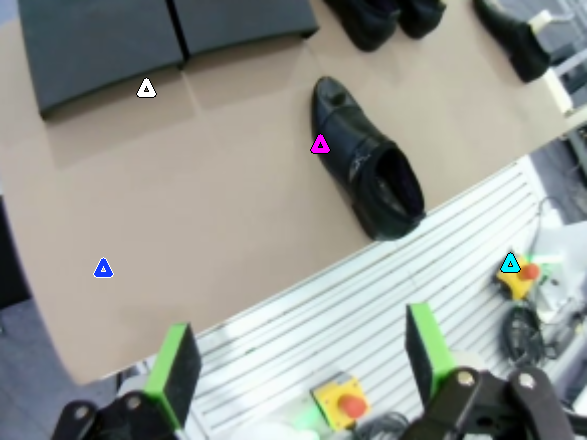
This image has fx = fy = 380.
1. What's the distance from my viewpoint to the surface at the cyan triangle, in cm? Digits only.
77.9
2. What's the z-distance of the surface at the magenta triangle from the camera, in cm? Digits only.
56.7
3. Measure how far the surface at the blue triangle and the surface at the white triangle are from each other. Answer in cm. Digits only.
26.9
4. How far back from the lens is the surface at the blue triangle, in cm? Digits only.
46.1
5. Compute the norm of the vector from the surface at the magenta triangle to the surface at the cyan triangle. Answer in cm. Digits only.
54.3
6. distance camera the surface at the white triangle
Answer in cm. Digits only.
52.3
